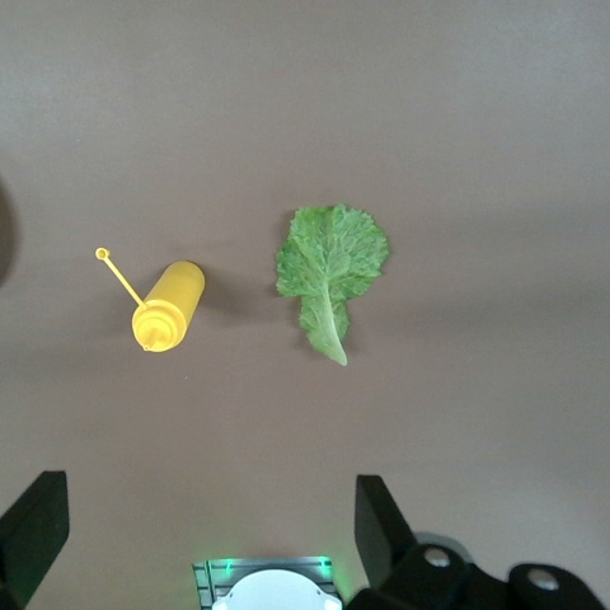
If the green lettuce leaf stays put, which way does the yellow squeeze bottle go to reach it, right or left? right
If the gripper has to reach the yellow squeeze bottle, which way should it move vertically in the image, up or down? up
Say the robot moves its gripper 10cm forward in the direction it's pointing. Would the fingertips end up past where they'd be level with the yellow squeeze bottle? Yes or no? no
